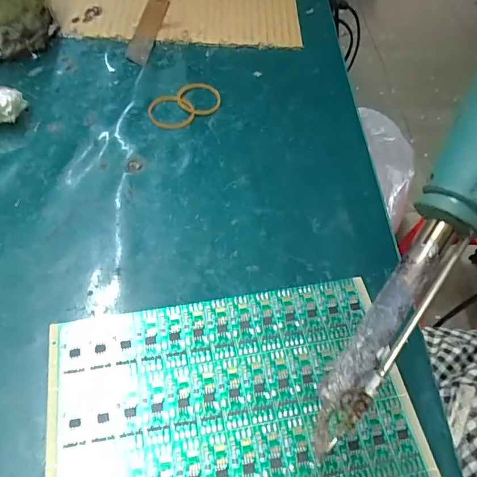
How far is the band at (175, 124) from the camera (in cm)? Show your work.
Edges: (147, 112), (194, 112)
Real size: about 3.3 cm
Apparent size = 194 - 147 = 47 px
Focal length: about 450 px
Depth = focal length * real size / apparent size = 450 * 3.3 / 47 = 31.6 cm
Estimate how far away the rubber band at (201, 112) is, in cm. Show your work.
Edges: (177, 99), (220, 99)
Real size: about 3.2 cm
Apparent size = 220 - 177 = 43 px
Depth = focal length * real size / apparent size = 450 * 3.2 / 43 = 33.5 cm
